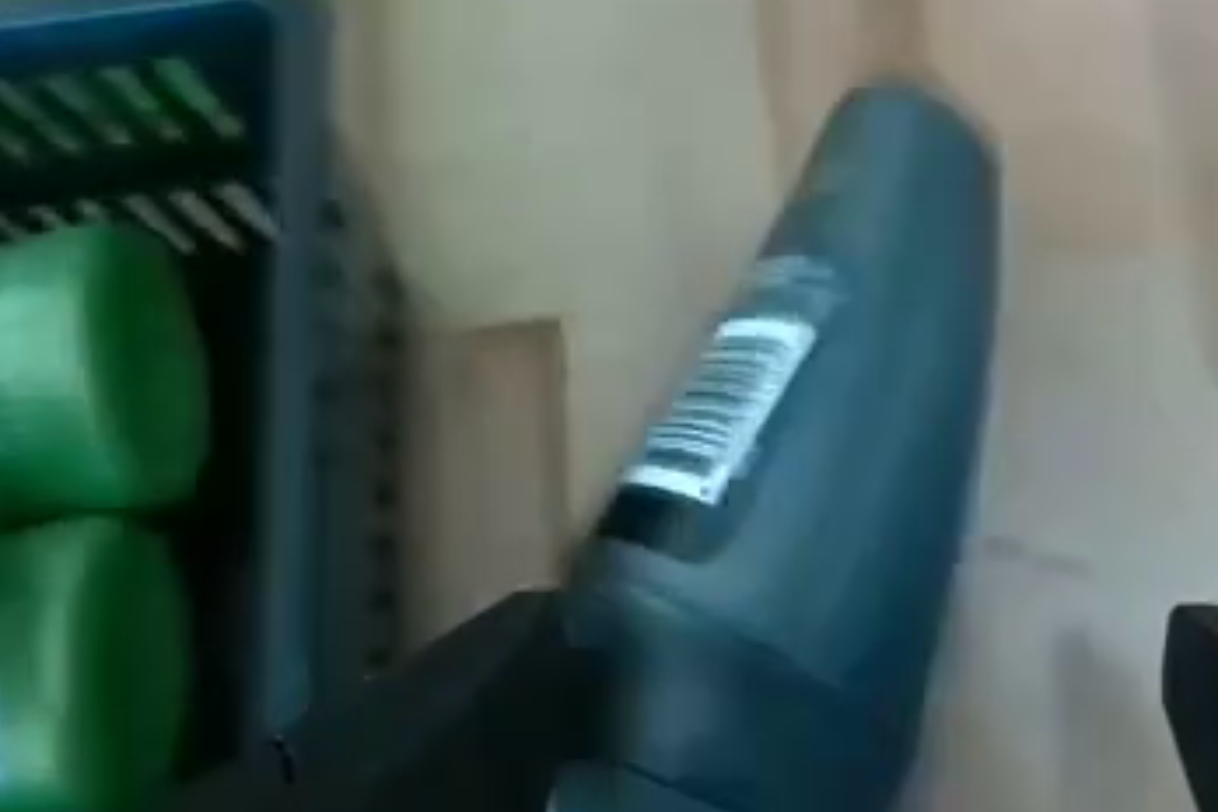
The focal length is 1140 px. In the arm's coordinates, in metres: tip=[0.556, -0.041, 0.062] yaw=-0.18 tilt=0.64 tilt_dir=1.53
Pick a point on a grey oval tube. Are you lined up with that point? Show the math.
Grey oval tube: pixel (792, 512)
Going straight down, the gripper lands at: (869, 646)
Gap right in the image ≈ -0.007 m
Gap up in the image ≈ 0.012 m
Image right, in the arm's axes = (cos(yaw), sin(yaw)) = (cos(-0.18), sin(-0.18)) = (0.984, -0.179)
Image up, in the arm's axes = (-sin(yaw), cos(yaw)) = (0.179, 0.984)
Move = gap right × image right + gap up × image up = -0.007 × (0.984, -0.179) + 0.012 × (0.179, 0.984) = (-0.005, 0.013) m
Goal = tip + move = (0.556, -0.041) + (-0.005, 0.013) = (0.551, -0.028) m
Length of the move = √((-0.005)² + 0.013²) = 0.014 m
Lined up (within 0.02 m)? 0.014 < 0.02, so yes
